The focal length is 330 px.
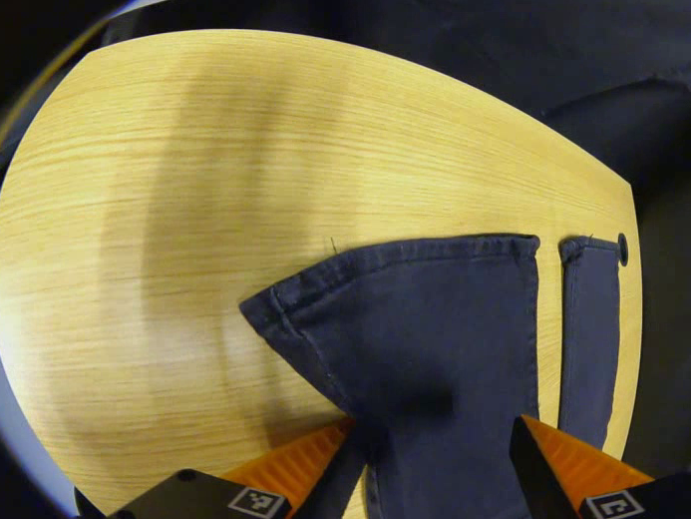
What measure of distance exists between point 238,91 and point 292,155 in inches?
1.81

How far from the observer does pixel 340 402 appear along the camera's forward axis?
130mm

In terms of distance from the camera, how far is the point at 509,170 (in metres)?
0.206

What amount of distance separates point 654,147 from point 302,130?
0.657 meters

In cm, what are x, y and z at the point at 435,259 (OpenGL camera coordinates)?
(4.6, 0.0, -16.1)

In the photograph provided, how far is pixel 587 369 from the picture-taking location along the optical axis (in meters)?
0.242

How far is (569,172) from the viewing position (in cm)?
26.3

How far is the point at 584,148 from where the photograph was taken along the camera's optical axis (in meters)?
0.506

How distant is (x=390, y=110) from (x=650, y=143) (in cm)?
60.6

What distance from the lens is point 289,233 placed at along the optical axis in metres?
0.130

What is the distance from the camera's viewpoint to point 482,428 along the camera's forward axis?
0.533 feet

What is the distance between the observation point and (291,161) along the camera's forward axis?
0.131 meters

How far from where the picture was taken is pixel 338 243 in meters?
0.139

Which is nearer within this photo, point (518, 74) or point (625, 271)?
point (625, 271)

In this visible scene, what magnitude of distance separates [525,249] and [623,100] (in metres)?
0.572

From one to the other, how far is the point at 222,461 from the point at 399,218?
0.497 feet

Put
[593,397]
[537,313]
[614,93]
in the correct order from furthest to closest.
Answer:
[614,93] → [593,397] → [537,313]

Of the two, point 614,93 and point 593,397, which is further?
point 614,93

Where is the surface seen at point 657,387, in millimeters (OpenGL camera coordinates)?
(575, -271, -336)

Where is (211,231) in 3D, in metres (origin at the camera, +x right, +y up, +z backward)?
(-0.052, 0.013, -0.115)

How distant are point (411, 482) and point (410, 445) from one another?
0.097 feet

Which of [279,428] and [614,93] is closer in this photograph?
[279,428]

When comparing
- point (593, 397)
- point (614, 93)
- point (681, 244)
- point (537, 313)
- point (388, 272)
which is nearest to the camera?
point (388, 272)
